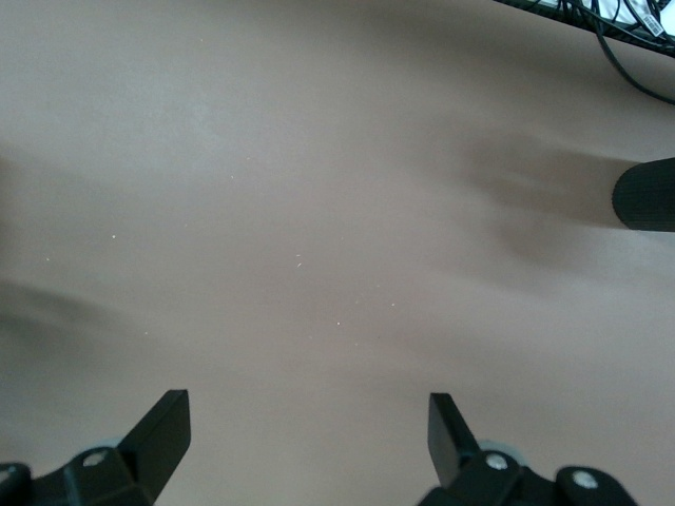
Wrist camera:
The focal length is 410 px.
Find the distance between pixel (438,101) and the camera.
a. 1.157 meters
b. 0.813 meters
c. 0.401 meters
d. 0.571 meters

d.

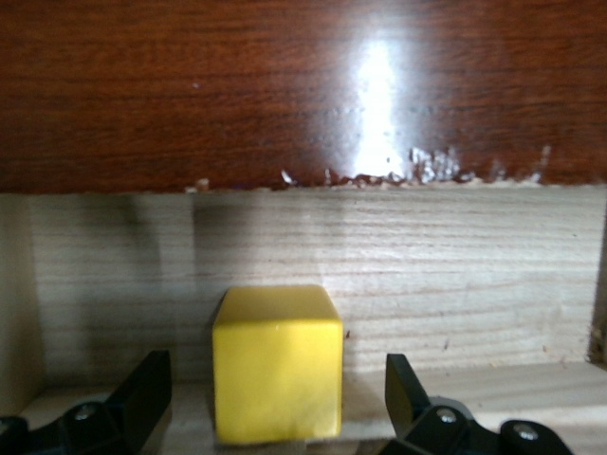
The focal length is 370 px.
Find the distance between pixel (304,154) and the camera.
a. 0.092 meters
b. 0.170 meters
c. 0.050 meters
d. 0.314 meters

a.

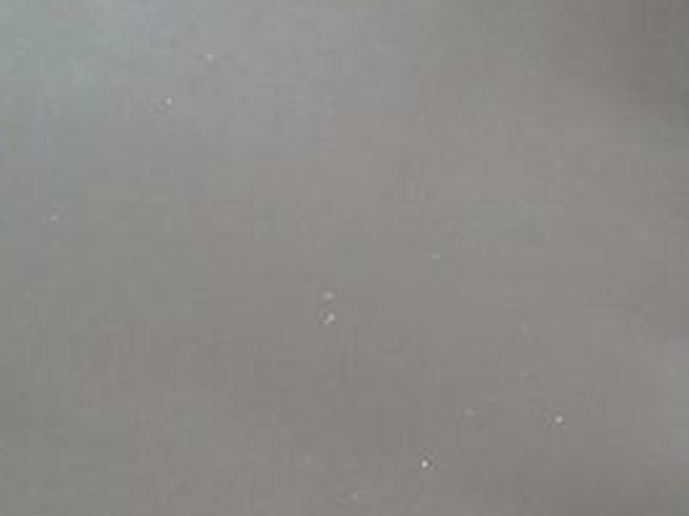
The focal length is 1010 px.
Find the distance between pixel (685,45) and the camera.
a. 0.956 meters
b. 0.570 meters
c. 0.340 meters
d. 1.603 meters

b.

